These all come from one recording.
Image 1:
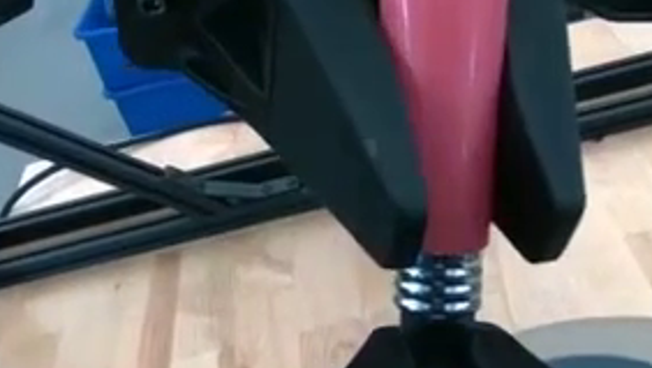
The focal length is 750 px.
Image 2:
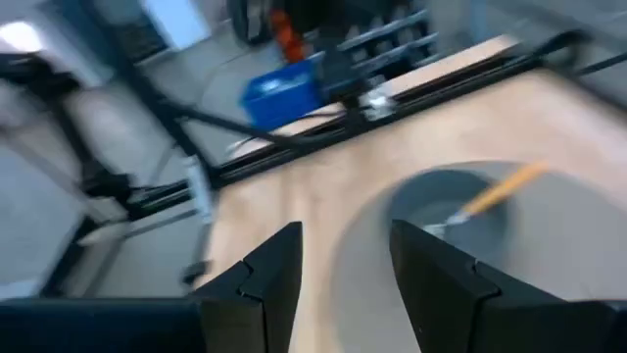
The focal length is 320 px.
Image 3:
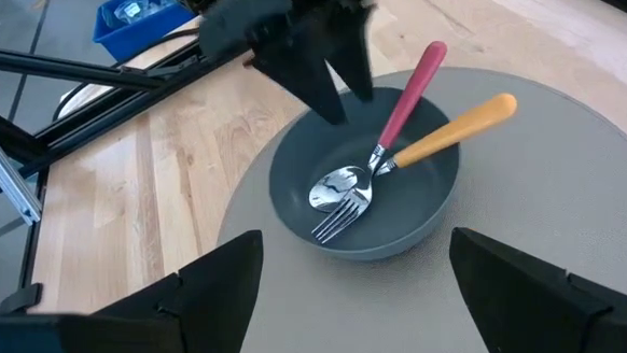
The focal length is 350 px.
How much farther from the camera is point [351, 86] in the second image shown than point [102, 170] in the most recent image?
11.3 centimetres.
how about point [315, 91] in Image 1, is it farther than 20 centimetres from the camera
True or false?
False.
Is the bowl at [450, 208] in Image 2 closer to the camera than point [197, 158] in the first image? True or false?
True.
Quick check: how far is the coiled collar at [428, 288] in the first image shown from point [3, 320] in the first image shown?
Approximately 60.2 centimetres.
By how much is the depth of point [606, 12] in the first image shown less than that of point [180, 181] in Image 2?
66.9 centimetres.
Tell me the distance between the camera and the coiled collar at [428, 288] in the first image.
Approximately 9.8 centimetres.
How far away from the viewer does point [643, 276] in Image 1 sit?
Approximately 48.3 centimetres.
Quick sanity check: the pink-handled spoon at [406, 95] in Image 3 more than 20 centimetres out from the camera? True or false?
True.
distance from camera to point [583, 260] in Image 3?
Approximately 24.2 centimetres.
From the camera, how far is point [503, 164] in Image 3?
Approximately 30.1 centimetres.
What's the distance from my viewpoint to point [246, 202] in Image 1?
Approximately 62.3 centimetres.
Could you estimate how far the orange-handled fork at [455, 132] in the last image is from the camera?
Approximately 25.8 centimetres.
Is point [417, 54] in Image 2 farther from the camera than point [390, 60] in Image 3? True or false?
True.
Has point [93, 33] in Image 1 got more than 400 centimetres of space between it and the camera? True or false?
False.
